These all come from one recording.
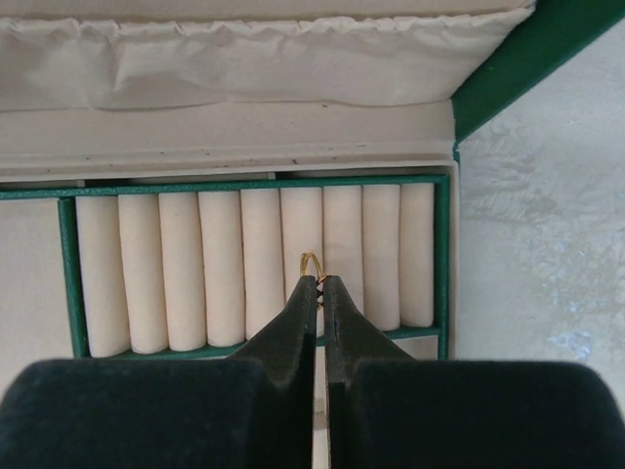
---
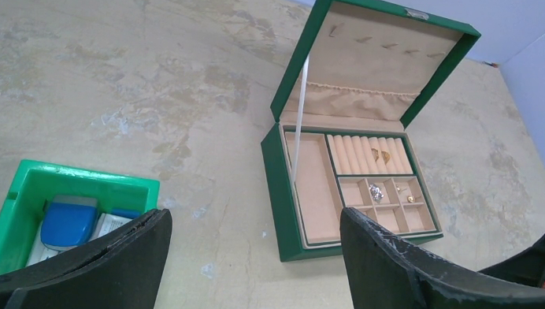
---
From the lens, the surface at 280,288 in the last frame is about 0.409 meters away.
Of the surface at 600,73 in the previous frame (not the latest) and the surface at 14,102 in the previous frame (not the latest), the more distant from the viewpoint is the surface at 600,73 in the previous frame (not the latest).
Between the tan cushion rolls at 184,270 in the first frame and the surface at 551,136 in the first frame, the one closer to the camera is the tan cushion rolls at 184,270 in the first frame.
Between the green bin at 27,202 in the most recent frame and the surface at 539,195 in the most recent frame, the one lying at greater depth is the surface at 539,195 in the most recent frame.
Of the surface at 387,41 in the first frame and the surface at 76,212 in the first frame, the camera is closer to the surface at 387,41 in the first frame.
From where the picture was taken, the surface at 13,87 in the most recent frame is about 0.397 meters away.
